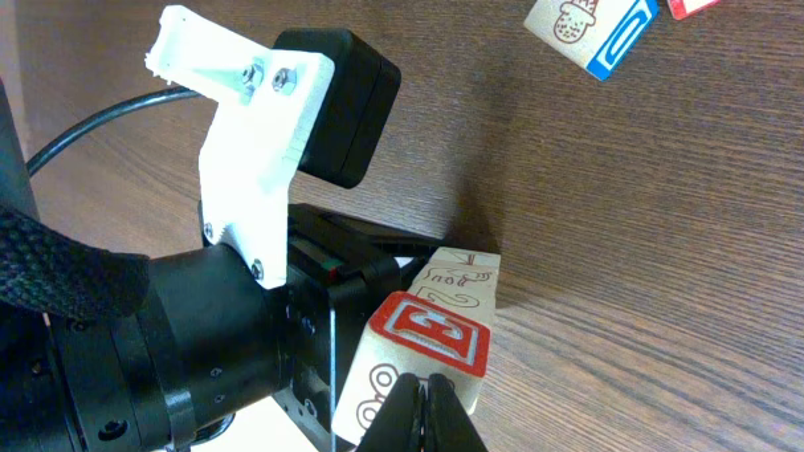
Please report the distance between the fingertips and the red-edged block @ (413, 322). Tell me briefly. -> Looks like 1.2 in.
